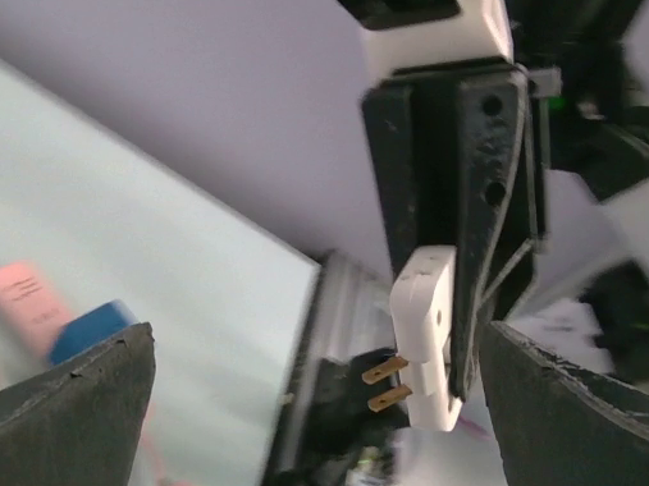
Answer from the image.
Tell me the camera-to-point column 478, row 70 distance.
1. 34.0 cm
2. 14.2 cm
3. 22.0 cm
3
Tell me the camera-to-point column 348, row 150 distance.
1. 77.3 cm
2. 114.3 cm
1
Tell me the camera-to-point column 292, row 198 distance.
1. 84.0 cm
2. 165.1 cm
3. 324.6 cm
1
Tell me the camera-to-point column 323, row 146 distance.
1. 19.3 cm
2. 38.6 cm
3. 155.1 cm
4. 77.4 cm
4
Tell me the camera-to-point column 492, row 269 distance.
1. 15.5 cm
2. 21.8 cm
2
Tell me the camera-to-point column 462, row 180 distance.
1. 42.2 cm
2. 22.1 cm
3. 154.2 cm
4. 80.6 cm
2
